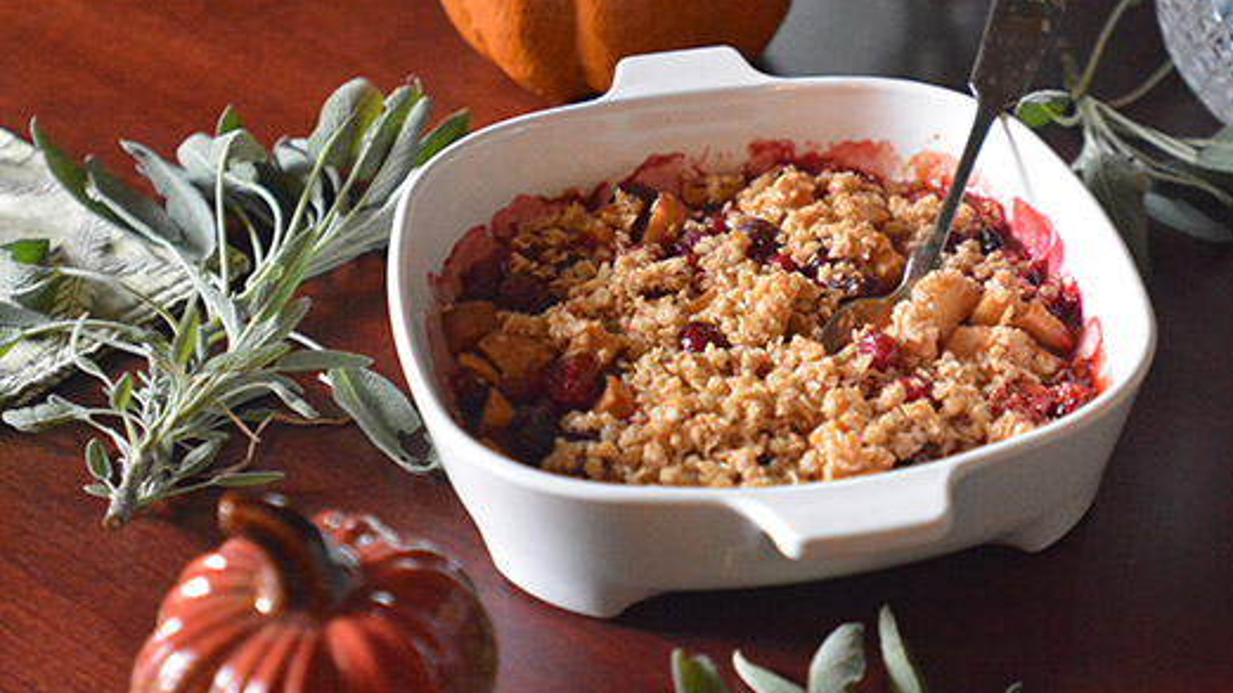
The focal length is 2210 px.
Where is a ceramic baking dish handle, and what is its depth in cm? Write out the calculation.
Pixel: (848, 519)
Opposite edges: (749, 519), (945, 514)
Span in the image = sqrt((945 - 749)**2 + (519 - 514)**2) = 196 px
Physical span ~ 4.9 cm
Depth = focal length * physical span / span in the image = 2210 * 4.9 / 196 = 55.2 cm
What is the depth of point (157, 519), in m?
0.646
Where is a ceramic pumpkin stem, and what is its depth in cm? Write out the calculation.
Pixel: (289, 554)
Opposite edges: (223, 495), (341, 601)
Span in the image = sqrt((341 - 223)**2 + (601 - 495)**2) = 159 px
Physical span ~ 3.8 cm
Depth = focal length * physical span / span in the image = 2210 * 3.8 / 159 = 52.8 cm
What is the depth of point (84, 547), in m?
0.638
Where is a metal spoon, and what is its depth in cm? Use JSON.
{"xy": [995, 95], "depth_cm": 69.6}
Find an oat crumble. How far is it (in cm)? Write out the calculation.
Pixel: (744, 327)
Opposite edges: (441, 327), (1080, 332)
Span in the image = sqrt((1080 - 441)**2 + (332 - 327)**2) = 639 px
Physical span ~ 19.1 cm
Depth = focal length * physical span / span in the image = 2210 * 19.1 / 639 = 66.1 cm
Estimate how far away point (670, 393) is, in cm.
63.4
